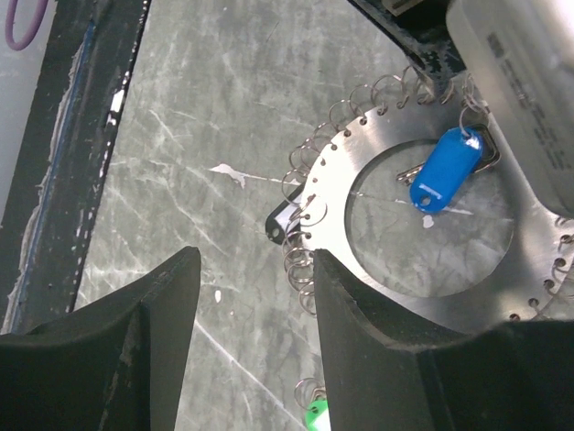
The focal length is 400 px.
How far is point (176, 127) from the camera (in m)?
0.309
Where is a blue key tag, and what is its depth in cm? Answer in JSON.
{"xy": [454, 158], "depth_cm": 20.8}
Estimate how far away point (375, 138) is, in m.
0.236
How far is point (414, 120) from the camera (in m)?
0.228
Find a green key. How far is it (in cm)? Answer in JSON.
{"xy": [317, 413], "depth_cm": 22.8}
